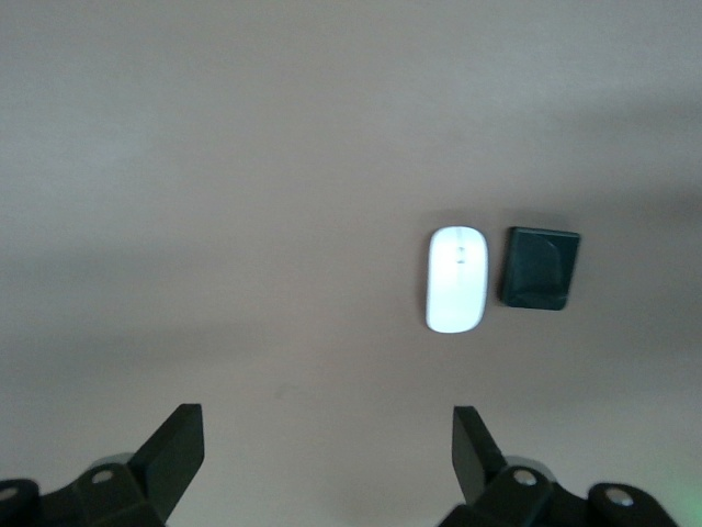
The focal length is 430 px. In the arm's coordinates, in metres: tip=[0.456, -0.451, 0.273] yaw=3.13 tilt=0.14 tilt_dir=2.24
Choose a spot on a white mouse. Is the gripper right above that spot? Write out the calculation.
White mouse: pixel (456, 286)
Where the gripper would land: (320, 277)
Gap right in the picture ≈ 0.134 m
Gap up in the picture ≈ -0.009 m
Picture right, in the arm's axes = (cos(yaw), sin(yaw)) = (cos(3.13), sin(3.13)) = (-1.000, 0.012)
Picture up, in the arm's axes = (-sin(yaw), cos(yaw)) = (-0.012, -1.000)
Move = gap right · picture right + gap up · picture up = 0.134 · (-1.000, 0.012) + (-0.009) · (-0.012, -1.000) = (-0.134, 0.011) m
New position = tip + move = (0.456, -0.451) + (-0.134, 0.011) = (0.322, -0.440) m
Distance to move = √((-0.134)² + 0.011²) = 0.134 m
Lined up (within 0.02 m)? 0.134 ≥ 0.02, so no
